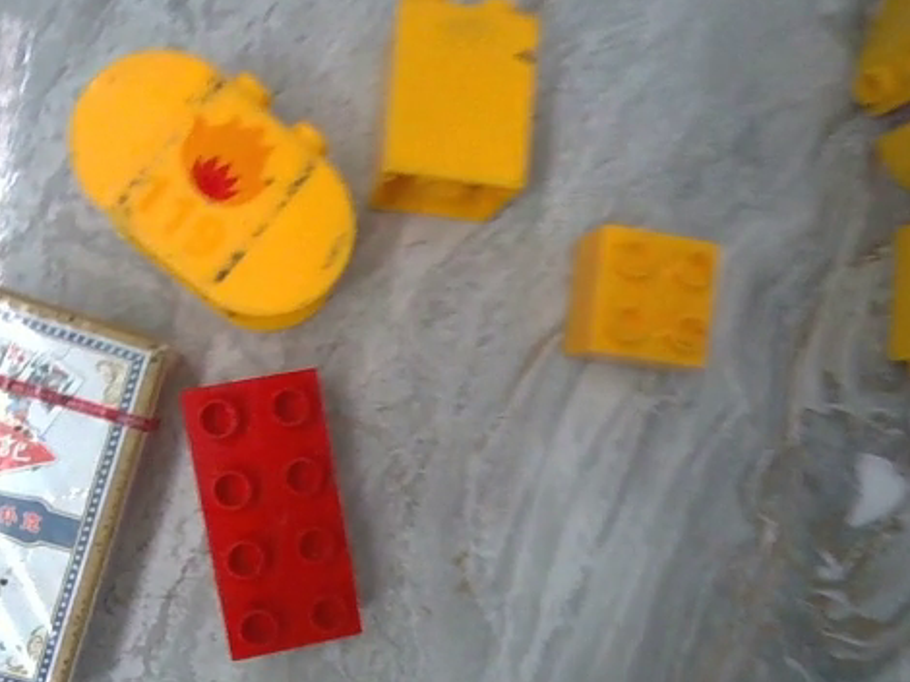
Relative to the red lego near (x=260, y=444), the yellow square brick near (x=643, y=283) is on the right in the image.
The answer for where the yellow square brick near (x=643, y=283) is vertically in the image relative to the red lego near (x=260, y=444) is up.
